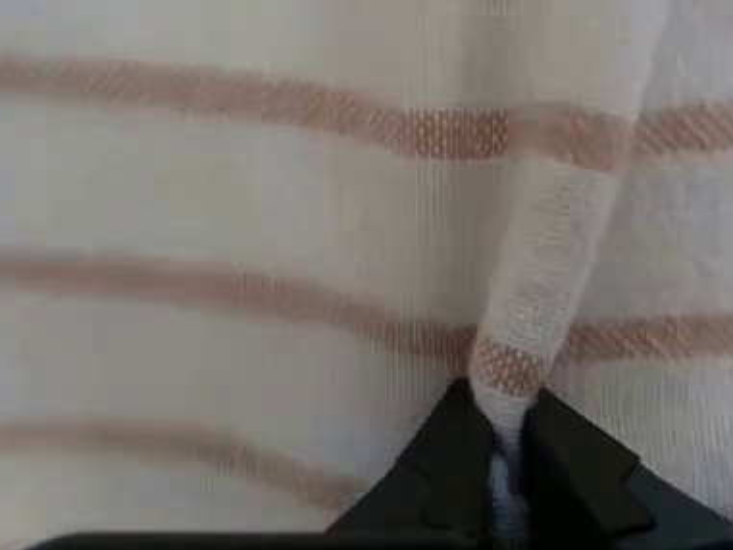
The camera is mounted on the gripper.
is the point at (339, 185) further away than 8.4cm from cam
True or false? True.
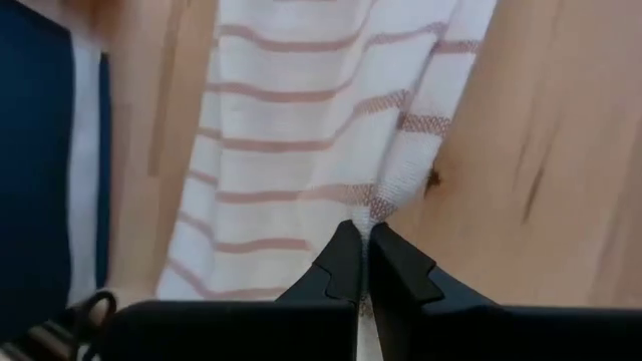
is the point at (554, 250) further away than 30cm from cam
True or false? False.
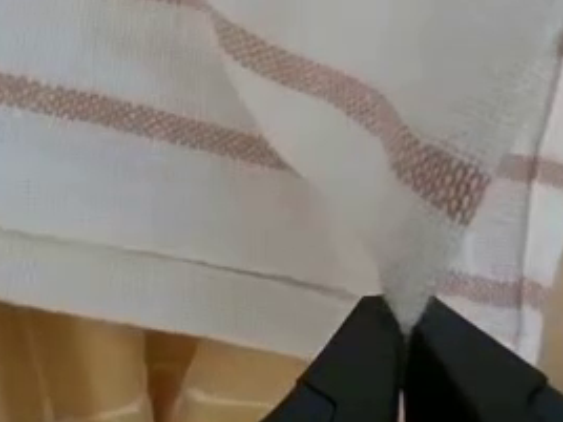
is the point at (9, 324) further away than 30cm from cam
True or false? False.
